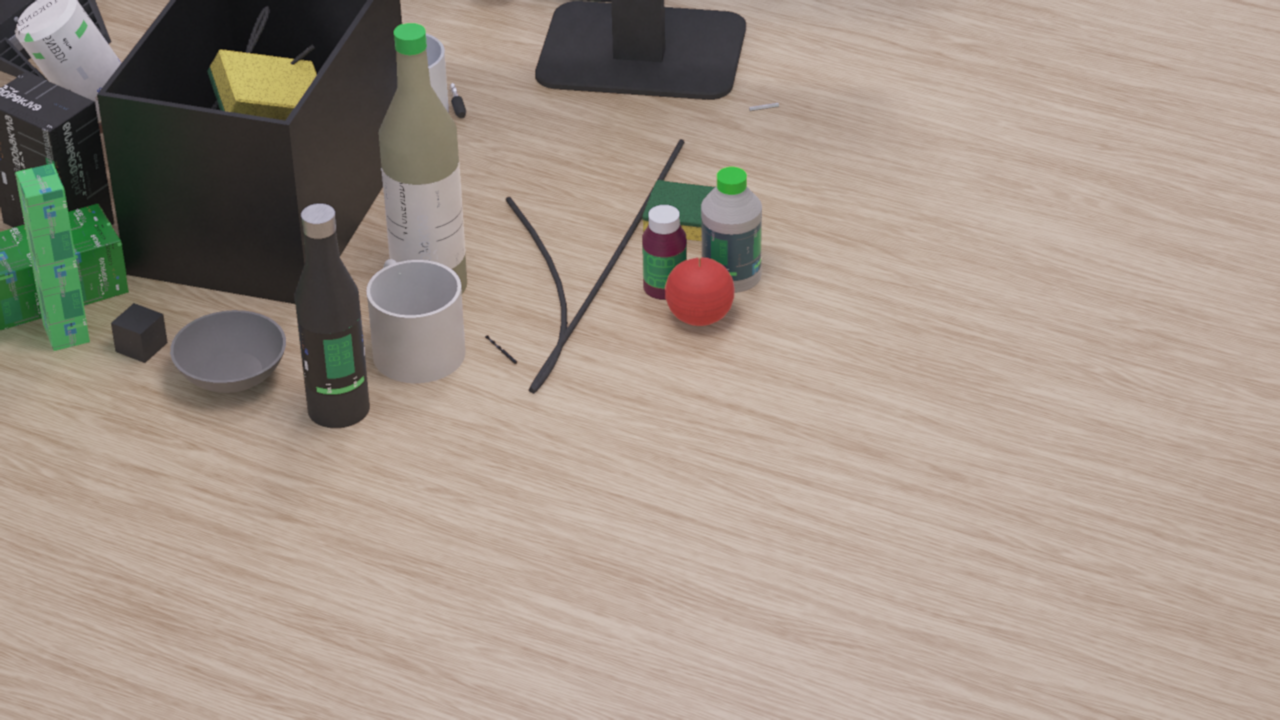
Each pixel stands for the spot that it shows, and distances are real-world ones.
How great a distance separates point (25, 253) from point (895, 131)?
927 mm

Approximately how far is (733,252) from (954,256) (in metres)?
0.238

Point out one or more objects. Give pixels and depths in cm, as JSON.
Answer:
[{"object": "sponge", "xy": [259, 83], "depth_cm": 300.3}, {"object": "box", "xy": [53, 256], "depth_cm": 288.8}]

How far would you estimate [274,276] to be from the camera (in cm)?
299.1

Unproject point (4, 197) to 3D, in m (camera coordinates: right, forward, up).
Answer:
(-0.654, 3.094, 0.167)

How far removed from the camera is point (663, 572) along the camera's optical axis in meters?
2.692

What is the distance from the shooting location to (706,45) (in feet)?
10.964

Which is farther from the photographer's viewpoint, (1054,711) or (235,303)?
(235,303)

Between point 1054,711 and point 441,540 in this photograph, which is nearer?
point 1054,711

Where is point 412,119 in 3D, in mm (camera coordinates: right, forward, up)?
(-218, 2873, 230)

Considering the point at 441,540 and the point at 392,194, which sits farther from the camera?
the point at 392,194

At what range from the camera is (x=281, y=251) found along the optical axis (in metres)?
2.968

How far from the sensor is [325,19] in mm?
3151

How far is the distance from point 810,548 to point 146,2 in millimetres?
1184

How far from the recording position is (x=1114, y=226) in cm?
308.3

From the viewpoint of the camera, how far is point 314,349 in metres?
2.799

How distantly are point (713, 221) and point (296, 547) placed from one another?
0.544m

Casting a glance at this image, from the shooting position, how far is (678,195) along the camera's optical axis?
3098 mm
